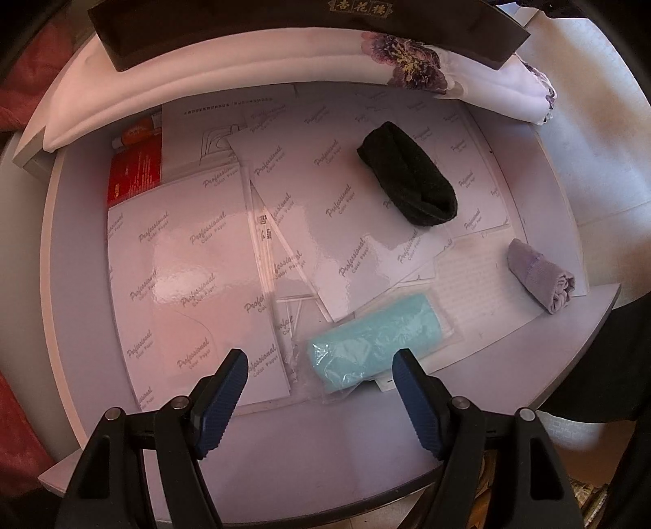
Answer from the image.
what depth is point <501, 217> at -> Approx. 25.2 cm
